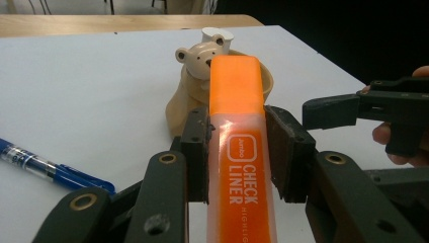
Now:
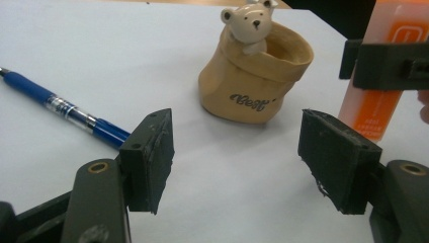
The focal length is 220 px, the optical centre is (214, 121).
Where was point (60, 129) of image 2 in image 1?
[17, 180]
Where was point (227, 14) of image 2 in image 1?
[181, 54]
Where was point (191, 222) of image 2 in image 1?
out of view
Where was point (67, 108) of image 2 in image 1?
[24, 158]
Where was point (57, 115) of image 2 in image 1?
[14, 167]
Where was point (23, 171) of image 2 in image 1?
out of view
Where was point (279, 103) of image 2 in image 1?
hidden
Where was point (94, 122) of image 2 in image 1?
[54, 169]
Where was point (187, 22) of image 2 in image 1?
[156, 50]
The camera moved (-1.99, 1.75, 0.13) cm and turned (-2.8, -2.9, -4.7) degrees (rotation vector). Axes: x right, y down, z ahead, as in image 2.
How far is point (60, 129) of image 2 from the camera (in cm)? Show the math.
Match in image 1: (17, 180)
Lens distortion: small
Corrected for the turn = (17, 180) rotated by (2.8, 2.9, 4.7) degrees = (35, 151)
Shift in x = 35 - 60 = -25 px
Pixels from centre = 35 - 214 = -179 px
Depth = (focal length · move right - pixels from centre · move ahead) / shift = (220 · (-1.99) - (-179) · 0.13) / (-25) = (-437.8 - (-23.27)) / (-25) = -414.53 / (-25) = 16.6 cm
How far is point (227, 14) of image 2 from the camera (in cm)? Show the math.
Match in image 1: (181, 54)
Lens distortion: small
Corrected for the turn = (181, 54) rotated by (2.8, 2.9, 4.7) degrees = (198, 40)
Shift in x = 198 - 227 = -29 px
Pixels from centre = 198 - 214 = -16 px
Depth = (focal length · move right - pixels from centre · move ahead) / shift = (220 · (-1.99) - (-16) · 0.13) / (-29) = (-437.8 - (-2.08)) / (-29) = -435.72 / (-29) = 15.0 cm
